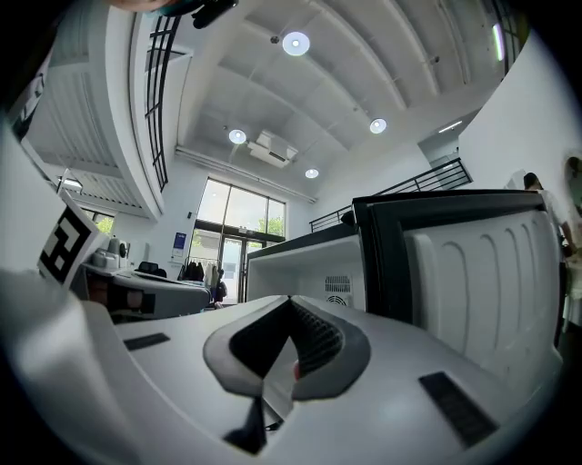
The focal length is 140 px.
Query: camera to the surface at (382, 181) distance pls
Answer in meters.
Result: 3.72 meters.
Query: The surface at (330, 192) and the surface at (382, 181): distance in meters?
Result: 2.01 meters.
Query: Please tell me the depth of the surface at (388, 198) as seen from the camera. Answer in meters.
Result: 0.11 meters.
Query: Quick one: the surface at (287, 283) nearer the lens than the surface at (278, 246)? (yes/no)
Result: No.
Query: Please tell me the depth of the surface at (330, 192) as seen from the camera. Answer in meters.
Result: 5.27 meters.
Query: What's the range from the camera to the surface at (299, 225) in meters?
Result: 5.48 meters.
Query: distance the surface at (278, 246) and the surface at (388, 198)
Answer in meters.
Result: 0.24 meters.
Query: What's the distance between the surface at (299, 225) and the surface at (287, 283) in meters?
Result: 5.01 meters.
